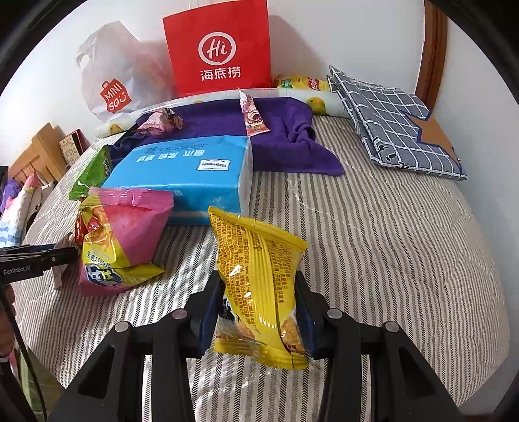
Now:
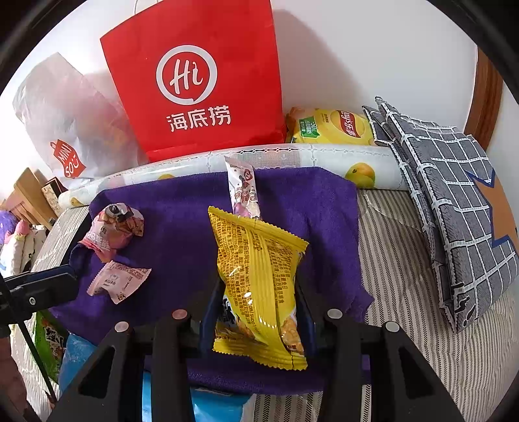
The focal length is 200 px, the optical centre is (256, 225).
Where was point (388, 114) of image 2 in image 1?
[334, 72]
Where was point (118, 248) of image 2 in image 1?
[167, 130]
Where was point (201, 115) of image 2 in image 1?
[223, 71]
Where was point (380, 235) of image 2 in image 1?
[327, 130]
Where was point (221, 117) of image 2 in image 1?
[235, 73]
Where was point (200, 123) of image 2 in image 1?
[221, 76]
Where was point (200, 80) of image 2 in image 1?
[225, 51]
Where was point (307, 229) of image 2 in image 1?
[281, 120]
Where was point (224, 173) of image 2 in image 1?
[237, 99]
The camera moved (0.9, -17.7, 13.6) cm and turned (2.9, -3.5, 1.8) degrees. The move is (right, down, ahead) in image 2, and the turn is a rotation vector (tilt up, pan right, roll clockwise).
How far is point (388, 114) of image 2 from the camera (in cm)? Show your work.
In image 1: (334, 72)
Lens distortion: too large to triangulate
Depth by eye ~ 18.1 cm
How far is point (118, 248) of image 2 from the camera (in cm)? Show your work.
In image 1: (167, 130)
Lens distortion: too large to triangulate
Depth by eye ~ 18.6 cm
